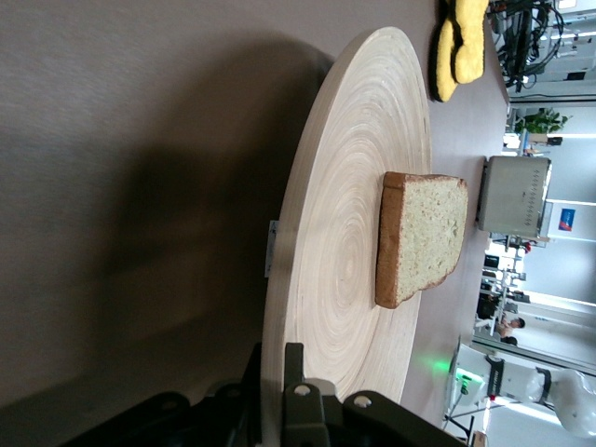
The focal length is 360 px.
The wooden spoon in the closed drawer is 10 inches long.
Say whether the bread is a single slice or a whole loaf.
The bread is a single slice.

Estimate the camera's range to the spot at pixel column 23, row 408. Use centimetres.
about 11.3 centimetres

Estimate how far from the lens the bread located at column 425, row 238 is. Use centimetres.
about 31.7 centimetres

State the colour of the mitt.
The mitt is yellow with black parts.

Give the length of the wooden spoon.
10 inches

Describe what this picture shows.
A slice of bread rests on a round wooden plate on a brown table, with a black gripper at the edge of the view and a yellow mitt, a boxy pale appliance and a white robot arm further back.

